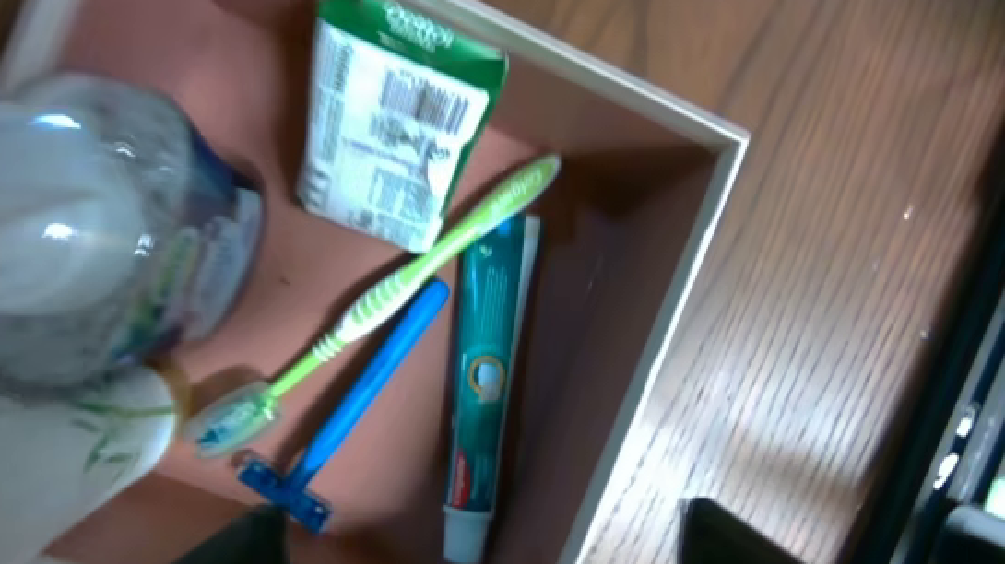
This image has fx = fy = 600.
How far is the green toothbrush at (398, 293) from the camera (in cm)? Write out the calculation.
Actual span ≈ 18.1 cm
Edges: (198, 447), (556, 174)
Span in pixels = √((556 - 198)² + (447 - 174)²) = 450 px
Depth = focal length · actual span / span in pixels = 600 · 18.1 / 450 = 24.1 cm
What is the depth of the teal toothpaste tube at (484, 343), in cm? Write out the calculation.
Actual span ≈ 14.0 cm
Edges: (448, 560), (504, 224)
Span in pixels = √((504 - 448)² + (560 - 224)²) = 341 px
Depth = focal length · actual span / span in pixels = 600 · 14.0 / 341 = 24.6 cm
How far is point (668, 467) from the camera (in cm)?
27.4
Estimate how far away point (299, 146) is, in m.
0.248
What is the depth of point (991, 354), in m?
0.271
